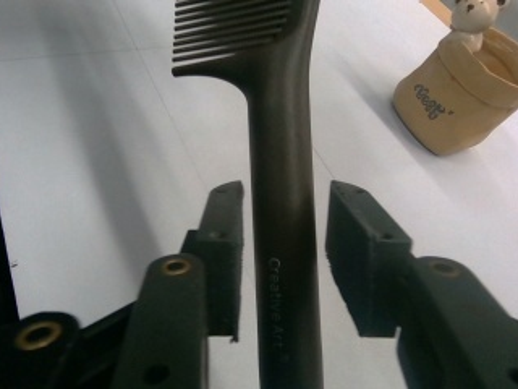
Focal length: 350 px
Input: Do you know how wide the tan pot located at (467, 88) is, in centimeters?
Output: 7.2 cm.
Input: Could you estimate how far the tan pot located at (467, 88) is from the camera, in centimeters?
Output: 25.1 cm.
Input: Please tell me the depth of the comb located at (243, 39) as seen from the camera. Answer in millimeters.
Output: 92 mm.
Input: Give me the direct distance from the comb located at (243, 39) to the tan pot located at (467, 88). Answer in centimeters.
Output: 22.6 cm.
